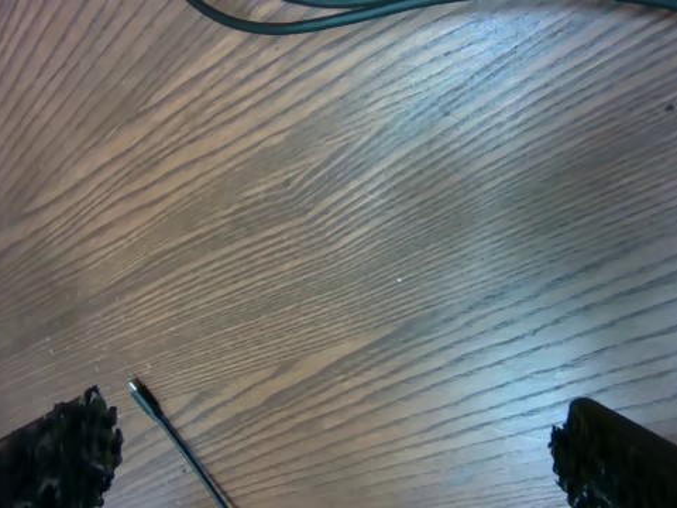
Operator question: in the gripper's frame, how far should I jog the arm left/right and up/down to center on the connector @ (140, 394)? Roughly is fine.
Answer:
Move 144 millimeters to the left and 153 millimeters down.
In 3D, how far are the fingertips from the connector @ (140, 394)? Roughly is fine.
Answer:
The gap is 275 millimeters.
